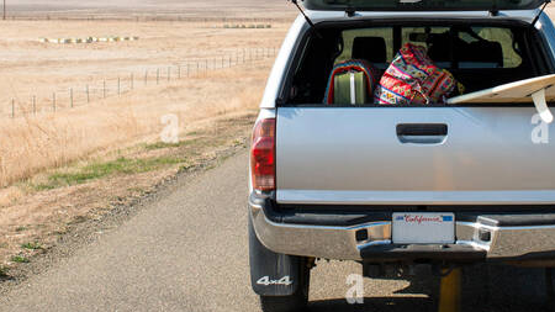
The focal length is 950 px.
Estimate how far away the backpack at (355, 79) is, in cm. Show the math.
Edge pixels: (327, 82), (374, 82)
True size ≈ 30.5 cm
Size in the image = 374 − 327 = 47 px
Depth = focal length × true size ÷ size in the image = 950 × 30.5 ÷ 47 = 616.5 cm
